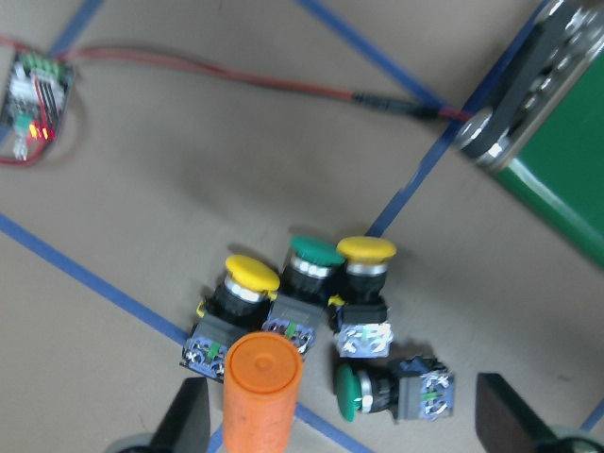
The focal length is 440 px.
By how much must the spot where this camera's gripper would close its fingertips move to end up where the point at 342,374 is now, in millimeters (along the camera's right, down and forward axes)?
(13, 43, 142)

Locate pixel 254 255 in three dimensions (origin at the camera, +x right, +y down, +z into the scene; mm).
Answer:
(-35, 19, 303)

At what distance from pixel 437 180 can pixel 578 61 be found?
4.19 inches

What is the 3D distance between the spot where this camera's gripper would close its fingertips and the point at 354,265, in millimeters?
128

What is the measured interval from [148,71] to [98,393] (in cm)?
22.0

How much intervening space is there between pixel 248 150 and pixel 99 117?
3.79 inches

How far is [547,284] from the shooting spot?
0.33m

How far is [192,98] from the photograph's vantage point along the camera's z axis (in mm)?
283

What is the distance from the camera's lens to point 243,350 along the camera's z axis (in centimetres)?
26.0

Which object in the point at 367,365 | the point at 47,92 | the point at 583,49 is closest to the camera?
the point at 583,49

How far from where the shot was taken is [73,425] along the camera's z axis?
303 millimetres

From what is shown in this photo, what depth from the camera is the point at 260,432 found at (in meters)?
0.26

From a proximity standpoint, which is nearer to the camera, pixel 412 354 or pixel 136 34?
pixel 136 34

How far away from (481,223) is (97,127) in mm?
269

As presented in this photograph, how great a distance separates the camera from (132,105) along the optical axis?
280 mm

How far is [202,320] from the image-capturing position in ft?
0.90

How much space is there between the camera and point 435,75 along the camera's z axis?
0.30m

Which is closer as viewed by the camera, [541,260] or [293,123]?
[293,123]

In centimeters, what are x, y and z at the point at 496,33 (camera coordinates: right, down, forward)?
(13.1, -13.3, 29.8)

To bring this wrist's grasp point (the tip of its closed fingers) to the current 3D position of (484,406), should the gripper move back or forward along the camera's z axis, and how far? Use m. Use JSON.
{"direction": "back", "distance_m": 0.023}

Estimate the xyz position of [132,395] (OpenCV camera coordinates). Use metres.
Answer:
(-0.120, 0.117, 0.306)

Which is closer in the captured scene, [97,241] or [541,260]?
[97,241]

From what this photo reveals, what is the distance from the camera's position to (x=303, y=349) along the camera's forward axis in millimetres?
288

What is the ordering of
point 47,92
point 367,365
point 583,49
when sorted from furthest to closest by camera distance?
point 367,365 → point 47,92 → point 583,49

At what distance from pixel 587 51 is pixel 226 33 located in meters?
0.21

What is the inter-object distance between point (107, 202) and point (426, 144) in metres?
0.22

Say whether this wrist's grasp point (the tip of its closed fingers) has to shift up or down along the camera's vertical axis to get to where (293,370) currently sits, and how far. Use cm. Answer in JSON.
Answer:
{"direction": "down", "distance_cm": 2.6}
